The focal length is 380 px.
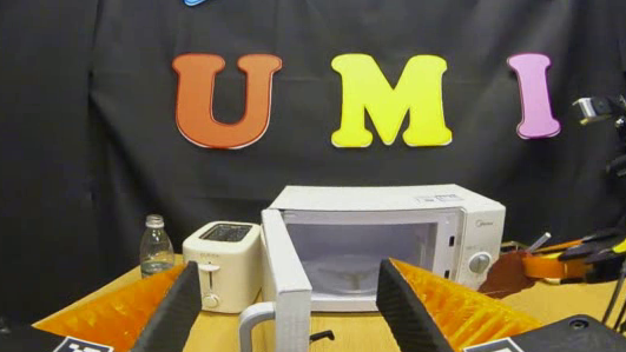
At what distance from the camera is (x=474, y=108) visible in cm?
97.5

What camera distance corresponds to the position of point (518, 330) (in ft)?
0.309

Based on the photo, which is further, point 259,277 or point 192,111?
point 192,111

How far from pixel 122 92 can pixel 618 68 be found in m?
1.546

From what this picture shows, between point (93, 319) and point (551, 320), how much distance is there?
674mm

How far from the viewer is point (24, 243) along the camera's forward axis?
70.7cm

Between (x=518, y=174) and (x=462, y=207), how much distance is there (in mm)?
537

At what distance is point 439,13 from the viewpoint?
3.128ft

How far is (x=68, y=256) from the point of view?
2.744 ft

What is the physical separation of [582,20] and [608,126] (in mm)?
413

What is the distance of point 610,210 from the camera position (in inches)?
37.64

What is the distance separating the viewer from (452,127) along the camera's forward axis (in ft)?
3.247

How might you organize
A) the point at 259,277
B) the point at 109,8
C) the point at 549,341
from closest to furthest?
the point at 549,341, the point at 259,277, the point at 109,8

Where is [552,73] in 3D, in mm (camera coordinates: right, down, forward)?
(730, -307, 933)

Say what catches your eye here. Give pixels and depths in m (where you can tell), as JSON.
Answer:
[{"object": "white toaster", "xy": [222, 269], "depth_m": 0.593}, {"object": "clear bottle", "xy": [156, 246]}]

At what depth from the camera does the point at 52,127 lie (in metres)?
0.773

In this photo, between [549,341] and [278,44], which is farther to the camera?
[278,44]

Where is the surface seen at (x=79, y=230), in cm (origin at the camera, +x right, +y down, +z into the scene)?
(-61.6, 19.9, 87.2)
